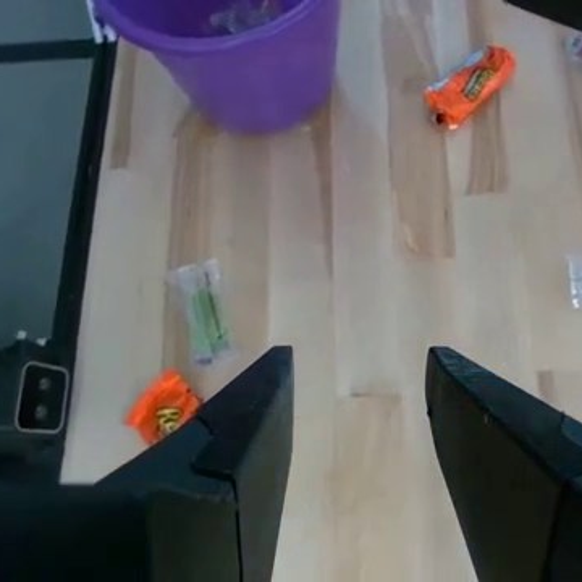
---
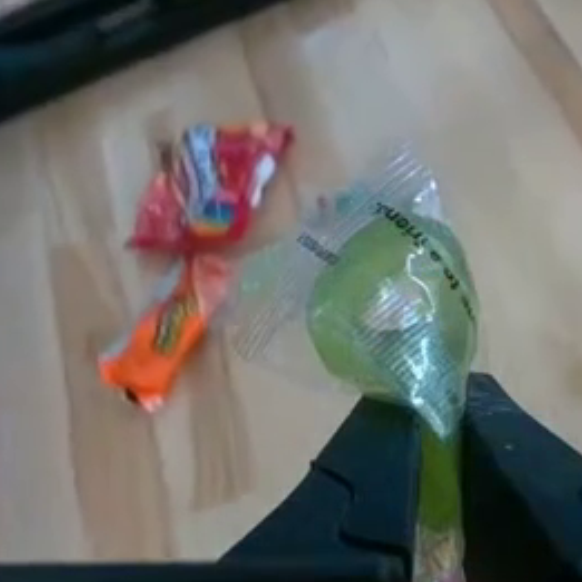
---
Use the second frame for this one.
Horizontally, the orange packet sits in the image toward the left.
